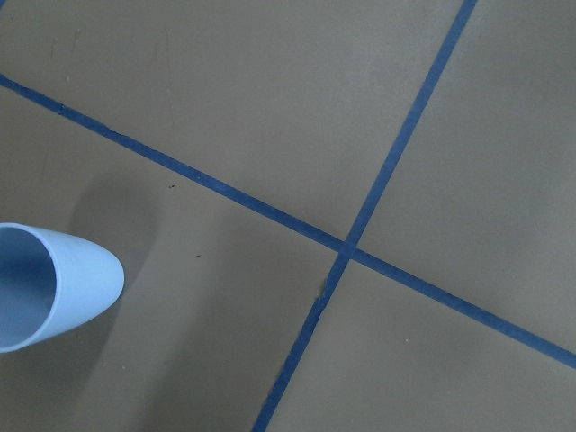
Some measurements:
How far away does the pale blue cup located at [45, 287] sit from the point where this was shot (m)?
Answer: about 0.342 m
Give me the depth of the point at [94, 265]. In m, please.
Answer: about 0.299 m
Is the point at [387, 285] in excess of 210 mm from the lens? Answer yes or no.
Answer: yes
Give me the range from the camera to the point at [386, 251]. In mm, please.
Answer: about 334 mm
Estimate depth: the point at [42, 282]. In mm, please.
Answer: about 341 mm
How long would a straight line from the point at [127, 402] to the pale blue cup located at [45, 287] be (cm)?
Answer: about 11.6 cm
